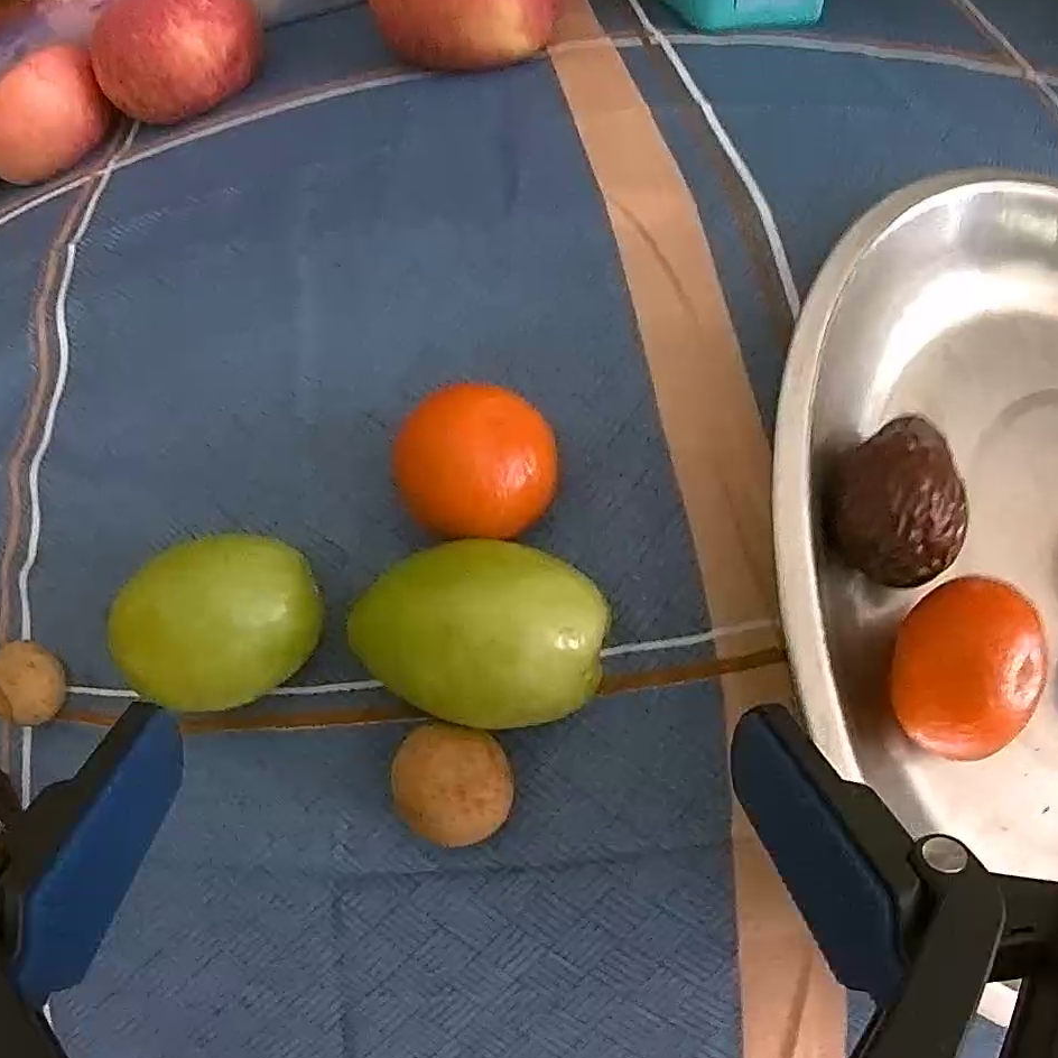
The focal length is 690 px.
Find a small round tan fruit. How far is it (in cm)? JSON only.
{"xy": [452, 776], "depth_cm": 12.6}
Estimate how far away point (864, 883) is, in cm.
6.2
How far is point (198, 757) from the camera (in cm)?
15.6
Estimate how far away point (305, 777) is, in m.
0.150
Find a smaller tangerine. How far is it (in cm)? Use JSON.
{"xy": [476, 452], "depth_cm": 14.0}
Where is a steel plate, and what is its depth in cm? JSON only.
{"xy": [993, 270], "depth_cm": 14.6}
